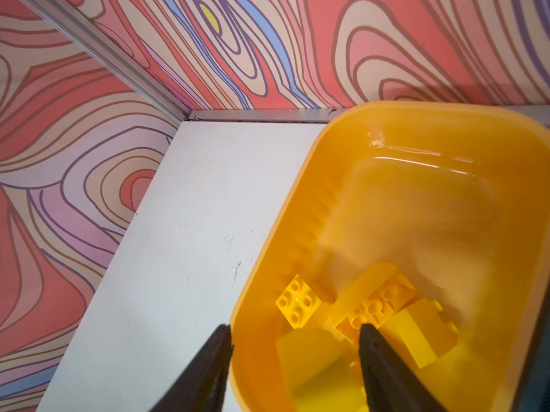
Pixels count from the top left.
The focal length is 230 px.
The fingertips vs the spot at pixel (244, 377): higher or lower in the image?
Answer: higher
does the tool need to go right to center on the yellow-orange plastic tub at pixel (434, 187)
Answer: yes
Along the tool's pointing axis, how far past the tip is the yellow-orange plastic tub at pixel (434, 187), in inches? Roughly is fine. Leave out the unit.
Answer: 5
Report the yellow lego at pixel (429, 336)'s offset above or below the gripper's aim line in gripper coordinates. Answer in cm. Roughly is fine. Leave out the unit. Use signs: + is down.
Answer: 5
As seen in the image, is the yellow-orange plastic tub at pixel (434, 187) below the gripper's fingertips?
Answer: no
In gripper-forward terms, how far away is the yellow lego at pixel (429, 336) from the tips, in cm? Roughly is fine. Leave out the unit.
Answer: 4
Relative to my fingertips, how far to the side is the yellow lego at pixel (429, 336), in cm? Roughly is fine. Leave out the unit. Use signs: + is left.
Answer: -9
